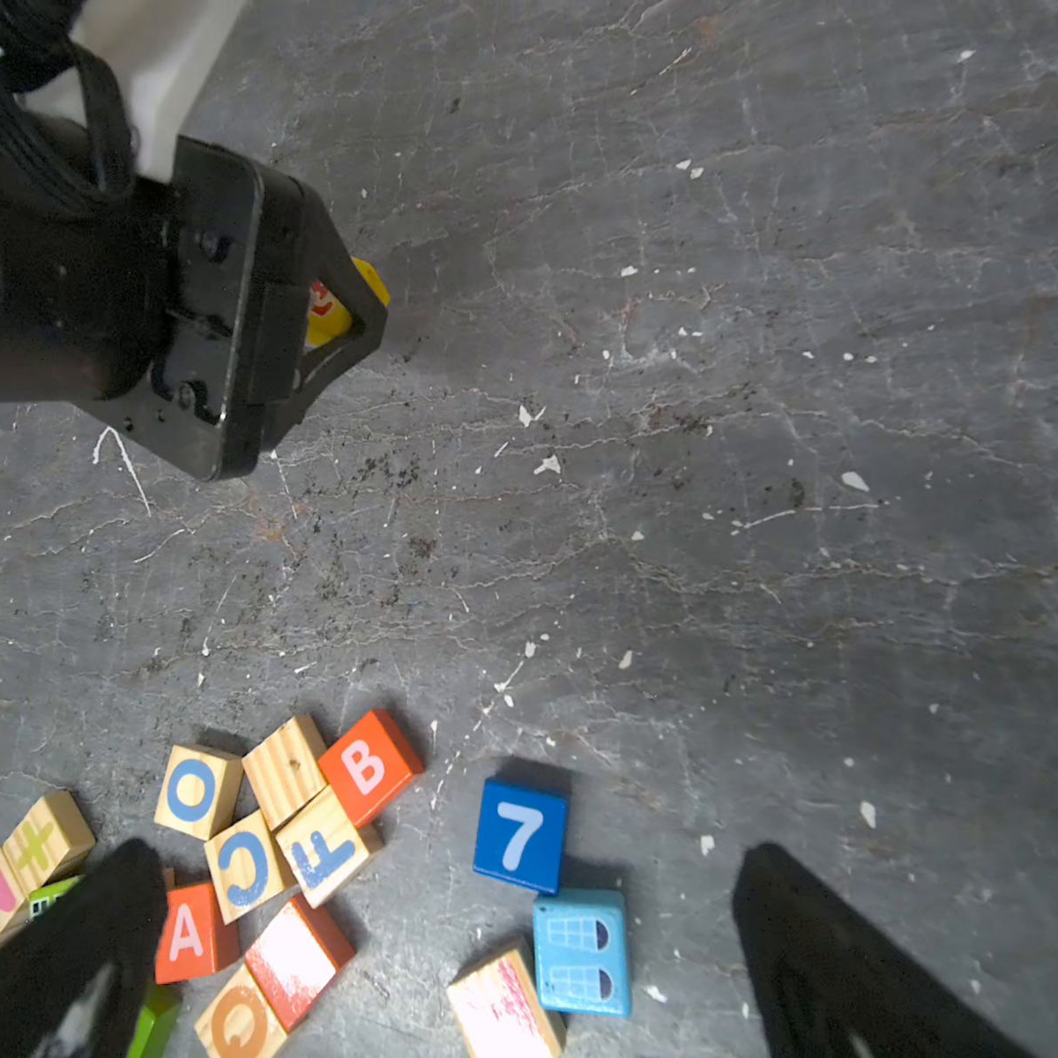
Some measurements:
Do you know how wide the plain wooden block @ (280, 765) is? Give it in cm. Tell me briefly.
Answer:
A grasp on the plain wooden block @ (280, 765) requires a jaw opening of about 3.4 cm.
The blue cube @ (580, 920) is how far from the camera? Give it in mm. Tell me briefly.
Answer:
From where the picture was taken, the blue cube @ (580, 920) is about 190 mm away.
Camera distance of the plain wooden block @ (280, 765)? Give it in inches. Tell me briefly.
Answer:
The range from the camera to the plain wooden block @ (280, 765) is 9.4 in.
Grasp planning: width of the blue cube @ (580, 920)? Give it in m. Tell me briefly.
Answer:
The span of the blue cube @ (580, 920) from edge to edge is 0.029 m.
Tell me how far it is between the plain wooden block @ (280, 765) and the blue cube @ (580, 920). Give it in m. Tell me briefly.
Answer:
Straight-line distance, the plain wooden block @ (280, 765) to the blue cube @ (580, 920): 0.125 m.
